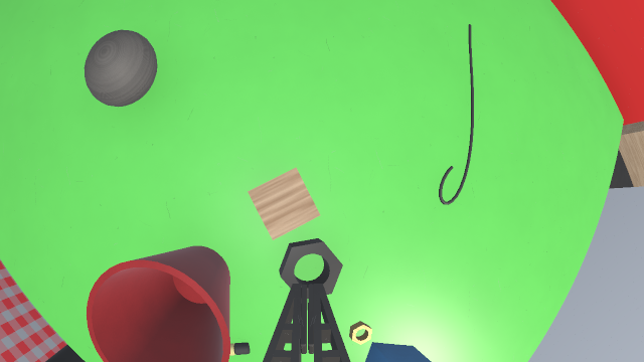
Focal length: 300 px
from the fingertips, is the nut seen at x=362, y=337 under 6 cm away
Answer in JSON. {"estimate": false}
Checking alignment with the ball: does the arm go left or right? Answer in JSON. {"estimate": "left"}
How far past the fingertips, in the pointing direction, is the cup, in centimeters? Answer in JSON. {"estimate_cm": 2.0}
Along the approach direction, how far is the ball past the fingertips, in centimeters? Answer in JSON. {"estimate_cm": 9.1}
